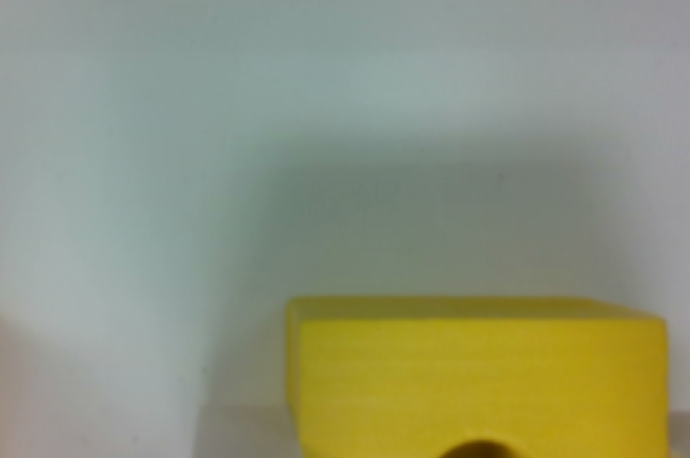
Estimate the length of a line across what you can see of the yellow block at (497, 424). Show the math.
Real size: about 4.9 cm
Edges: (297, 424), (664, 424)
Size in pixels = 664 - 297 = 367 px
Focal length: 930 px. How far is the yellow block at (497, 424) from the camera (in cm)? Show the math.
Distance from the camera = focal length * real size / size in pixels = 930 * 4.9 / 367 = 12.4 cm
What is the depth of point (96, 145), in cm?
15.7
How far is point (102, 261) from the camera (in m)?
0.157
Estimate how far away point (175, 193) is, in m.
0.157
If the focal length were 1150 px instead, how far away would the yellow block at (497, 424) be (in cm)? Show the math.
Distance from the camera = focal length * real size / size in pixels = 1150 * 4.9 / 367 = 15.4 cm
